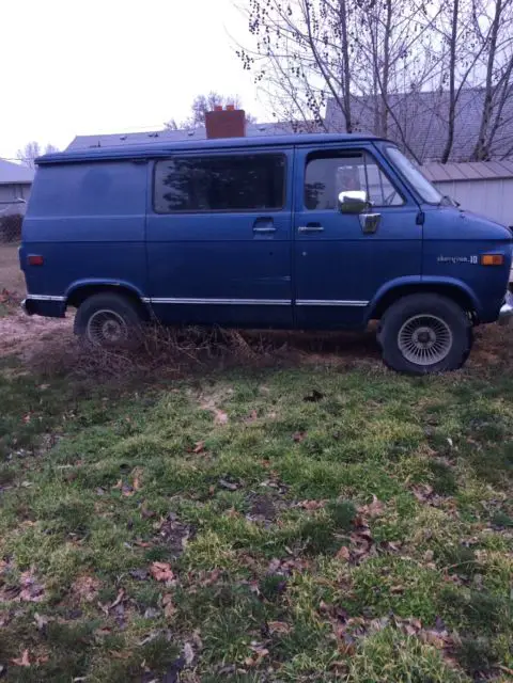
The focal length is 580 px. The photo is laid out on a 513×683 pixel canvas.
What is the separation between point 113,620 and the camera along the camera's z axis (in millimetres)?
2594

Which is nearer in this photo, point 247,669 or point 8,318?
point 247,669

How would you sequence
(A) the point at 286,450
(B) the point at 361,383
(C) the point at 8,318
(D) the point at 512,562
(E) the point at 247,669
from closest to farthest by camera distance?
1. (E) the point at 247,669
2. (D) the point at 512,562
3. (A) the point at 286,450
4. (B) the point at 361,383
5. (C) the point at 8,318

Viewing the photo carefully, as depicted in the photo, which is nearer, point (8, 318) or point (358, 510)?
point (358, 510)

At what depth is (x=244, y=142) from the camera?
18.1ft

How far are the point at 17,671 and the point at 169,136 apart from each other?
33286mm

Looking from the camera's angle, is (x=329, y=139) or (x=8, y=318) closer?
(x=329, y=139)

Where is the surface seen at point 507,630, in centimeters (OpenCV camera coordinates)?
(102, 118, 238)

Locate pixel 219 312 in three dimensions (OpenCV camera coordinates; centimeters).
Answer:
(-37, -29, 579)

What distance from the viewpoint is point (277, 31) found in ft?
32.3

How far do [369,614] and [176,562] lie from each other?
977 millimetres

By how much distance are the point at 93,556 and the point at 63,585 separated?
206 millimetres

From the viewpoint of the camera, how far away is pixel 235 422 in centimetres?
454

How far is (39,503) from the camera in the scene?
348 centimetres

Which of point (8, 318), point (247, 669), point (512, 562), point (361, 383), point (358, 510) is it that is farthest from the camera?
point (8, 318)

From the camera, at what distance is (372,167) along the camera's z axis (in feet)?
17.3

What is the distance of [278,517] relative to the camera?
325 cm

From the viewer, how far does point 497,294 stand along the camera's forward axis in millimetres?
5078

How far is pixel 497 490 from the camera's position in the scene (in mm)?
3393

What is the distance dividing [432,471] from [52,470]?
248 centimetres

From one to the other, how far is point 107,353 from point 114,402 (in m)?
0.82

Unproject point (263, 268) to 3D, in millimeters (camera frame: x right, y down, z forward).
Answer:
(66, -695, 5516)

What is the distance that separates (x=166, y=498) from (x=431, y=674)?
1.79 m
